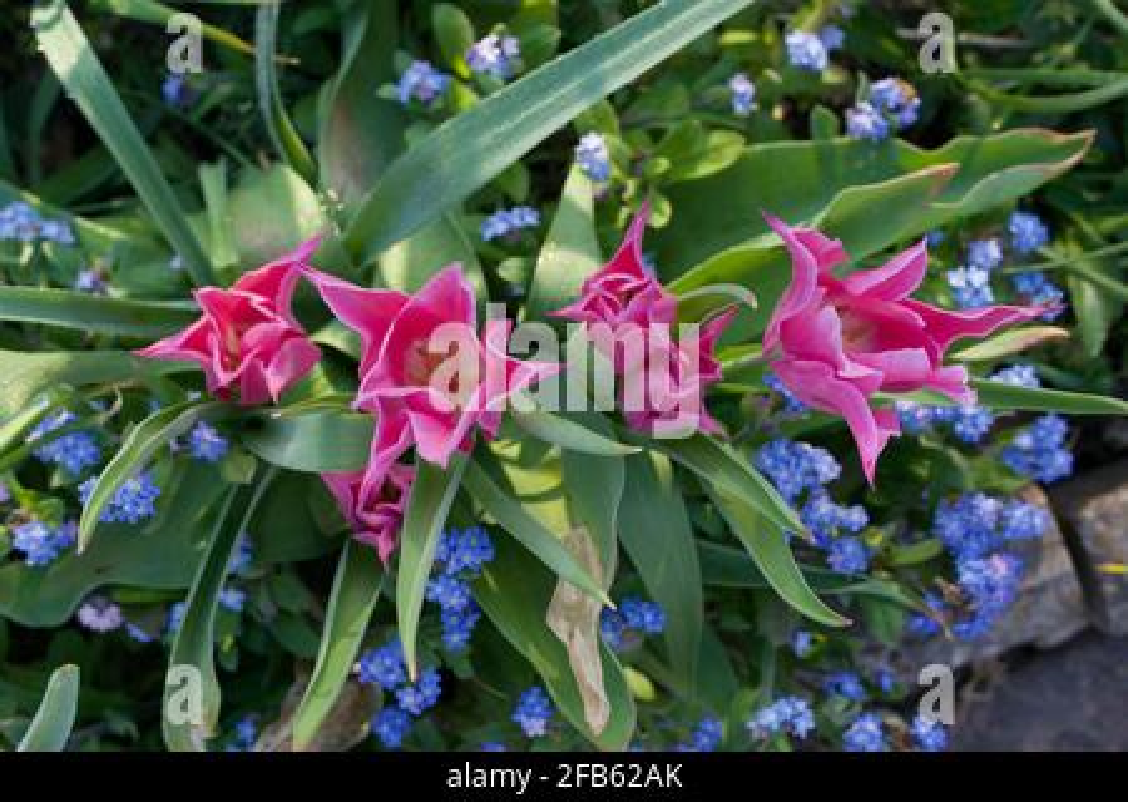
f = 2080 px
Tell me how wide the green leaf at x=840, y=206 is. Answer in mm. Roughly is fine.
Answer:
around 46 mm
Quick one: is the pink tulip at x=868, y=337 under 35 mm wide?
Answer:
no
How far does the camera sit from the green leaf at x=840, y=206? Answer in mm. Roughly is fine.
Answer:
around 741 mm
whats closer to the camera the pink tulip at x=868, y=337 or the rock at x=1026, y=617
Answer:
the pink tulip
